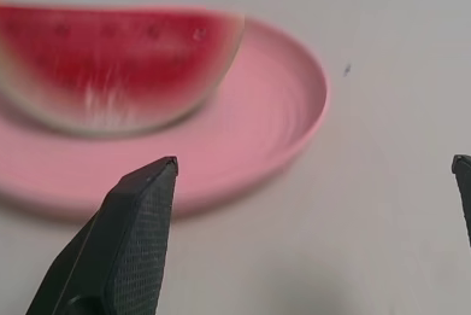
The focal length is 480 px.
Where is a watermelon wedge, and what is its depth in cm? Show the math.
Pixel: (98, 63)
Edges: (96, 136), (100, 8)
Span in pixels = sqrt((100 - 96)^2 + (136 - 8)^2) = 128 px
Actual span: about 6.5 cm
Depth = focal length * actual span / span in pixels = 480 * 6.5 / 128 = 24.4 cm
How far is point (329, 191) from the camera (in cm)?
24.1
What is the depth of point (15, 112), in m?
0.247
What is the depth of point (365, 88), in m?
0.312
